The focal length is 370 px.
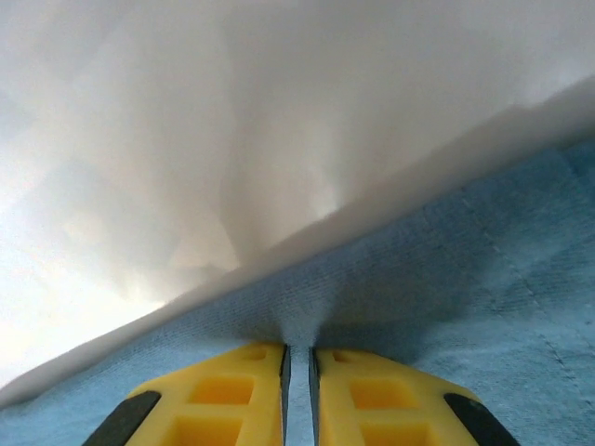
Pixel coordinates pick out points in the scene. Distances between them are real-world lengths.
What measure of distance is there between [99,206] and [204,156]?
0.026 m

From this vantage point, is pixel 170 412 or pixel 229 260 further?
pixel 229 260

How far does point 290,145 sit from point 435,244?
0.030m

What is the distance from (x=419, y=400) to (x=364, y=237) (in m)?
0.029

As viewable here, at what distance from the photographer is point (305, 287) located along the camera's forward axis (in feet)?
0.235

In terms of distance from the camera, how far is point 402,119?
0.183 feet

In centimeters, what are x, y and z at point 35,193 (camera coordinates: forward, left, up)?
(7.2, 5.2, 0.6)

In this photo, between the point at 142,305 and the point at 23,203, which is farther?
the point at 142,305

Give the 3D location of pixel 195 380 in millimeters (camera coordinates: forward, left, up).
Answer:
(68, 19, -29)

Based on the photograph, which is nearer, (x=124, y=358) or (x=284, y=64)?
(x=284, y=64)

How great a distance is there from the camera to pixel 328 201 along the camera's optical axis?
66mm

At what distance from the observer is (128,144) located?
63mm

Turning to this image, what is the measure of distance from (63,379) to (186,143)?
11.8 cm

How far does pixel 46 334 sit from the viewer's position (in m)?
0.112

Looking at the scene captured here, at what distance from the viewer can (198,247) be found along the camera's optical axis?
0.078m

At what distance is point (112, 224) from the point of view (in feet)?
0.245

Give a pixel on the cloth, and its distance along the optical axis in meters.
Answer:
(446, 288), 0.066 meters

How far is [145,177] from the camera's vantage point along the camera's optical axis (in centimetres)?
6.6
